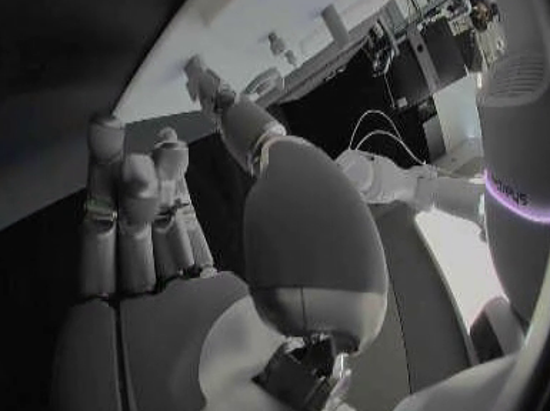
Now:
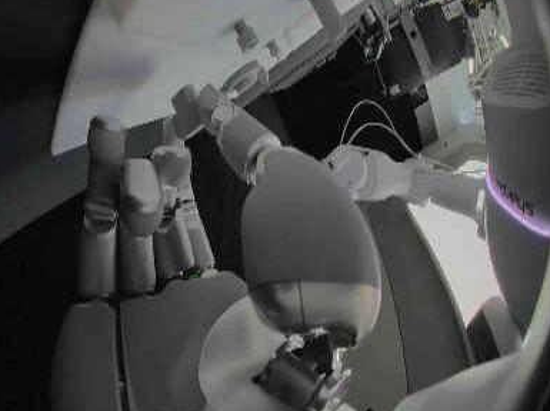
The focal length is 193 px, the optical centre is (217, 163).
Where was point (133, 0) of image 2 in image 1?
[219, 10]
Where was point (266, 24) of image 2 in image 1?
[289, 36]
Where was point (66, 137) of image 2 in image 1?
[124, 111]
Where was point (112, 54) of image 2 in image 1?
[182, 46]
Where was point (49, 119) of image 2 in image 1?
[117, 91]
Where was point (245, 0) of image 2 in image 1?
[279, 18]
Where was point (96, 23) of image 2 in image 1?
[182, 20]
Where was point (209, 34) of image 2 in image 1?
[251, 41]
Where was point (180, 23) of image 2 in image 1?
[238, 30]
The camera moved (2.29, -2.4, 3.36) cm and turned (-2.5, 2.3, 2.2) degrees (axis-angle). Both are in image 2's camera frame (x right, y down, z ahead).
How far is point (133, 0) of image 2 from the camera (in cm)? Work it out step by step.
In image 1: (219, 10)
Lens distortion: too large to triangulate
Estimated depth ~ 5.2 cm
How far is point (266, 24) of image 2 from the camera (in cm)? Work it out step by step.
In image 1: (289, 36)
Lens distortion: too large to triangulate
Estimated depth ~ 13.5 cm
